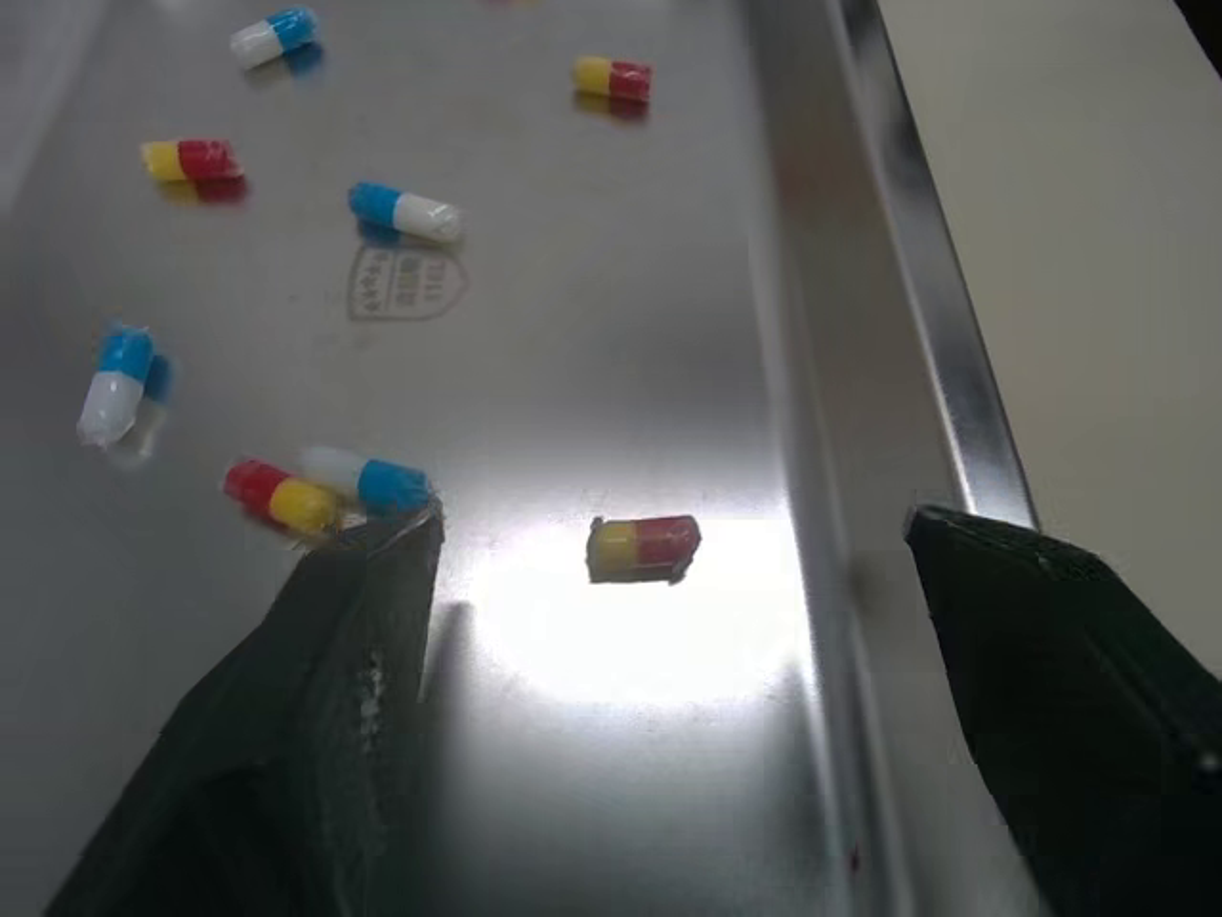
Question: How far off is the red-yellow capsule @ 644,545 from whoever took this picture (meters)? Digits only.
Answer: 0.121

